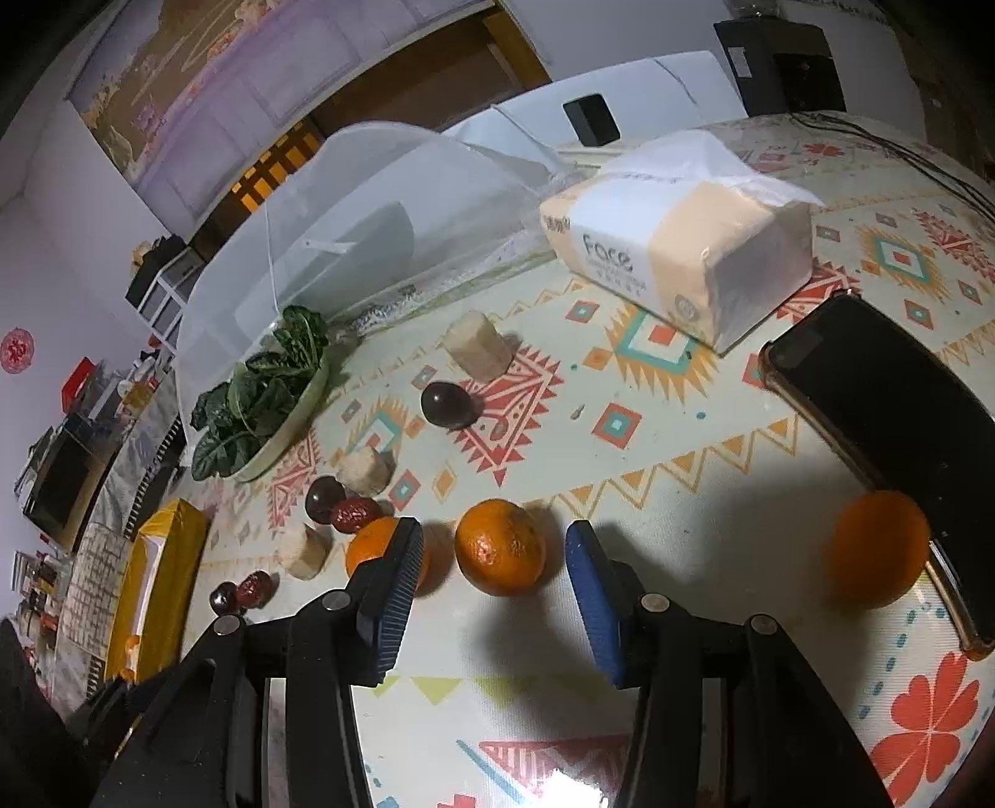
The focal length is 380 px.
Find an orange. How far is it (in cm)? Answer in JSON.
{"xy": [499, 542], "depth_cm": 11.8}
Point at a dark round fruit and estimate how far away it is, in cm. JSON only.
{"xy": [326, 492], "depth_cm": 19.6}
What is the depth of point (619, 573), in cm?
9.1
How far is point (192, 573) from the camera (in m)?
0.275
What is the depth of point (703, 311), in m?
0.131
